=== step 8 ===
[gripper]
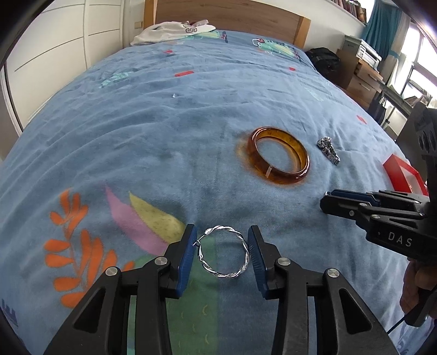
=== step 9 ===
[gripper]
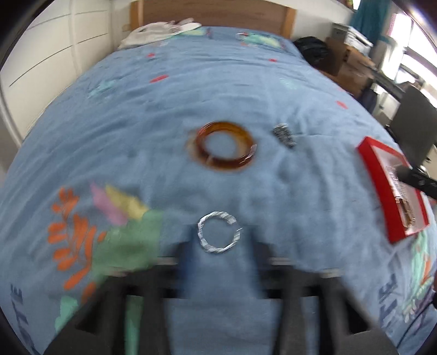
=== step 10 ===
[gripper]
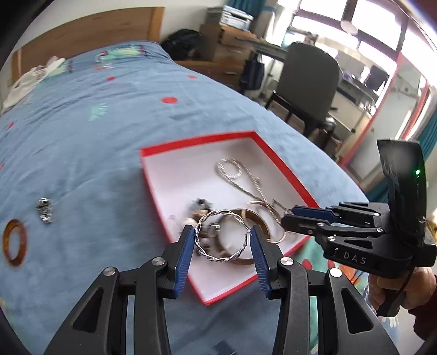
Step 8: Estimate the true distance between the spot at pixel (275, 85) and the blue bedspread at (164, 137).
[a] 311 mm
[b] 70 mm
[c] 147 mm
a
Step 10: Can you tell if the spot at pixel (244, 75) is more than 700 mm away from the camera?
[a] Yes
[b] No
a
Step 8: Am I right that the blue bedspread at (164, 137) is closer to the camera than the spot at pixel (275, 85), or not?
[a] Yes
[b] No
a
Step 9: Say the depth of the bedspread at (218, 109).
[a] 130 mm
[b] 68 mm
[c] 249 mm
c
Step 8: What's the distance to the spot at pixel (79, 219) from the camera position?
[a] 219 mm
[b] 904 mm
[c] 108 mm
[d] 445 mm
c
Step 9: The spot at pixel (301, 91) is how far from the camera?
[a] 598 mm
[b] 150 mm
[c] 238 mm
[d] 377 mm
d
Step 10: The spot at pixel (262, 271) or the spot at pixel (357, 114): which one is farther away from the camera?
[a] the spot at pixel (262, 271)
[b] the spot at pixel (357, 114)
b
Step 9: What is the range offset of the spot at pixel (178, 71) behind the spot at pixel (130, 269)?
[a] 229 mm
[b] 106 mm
a
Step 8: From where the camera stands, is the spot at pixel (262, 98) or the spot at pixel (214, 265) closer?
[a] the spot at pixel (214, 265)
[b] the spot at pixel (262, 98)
a
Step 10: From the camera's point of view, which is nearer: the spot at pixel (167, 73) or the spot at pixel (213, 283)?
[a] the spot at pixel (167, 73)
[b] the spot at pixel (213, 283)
b
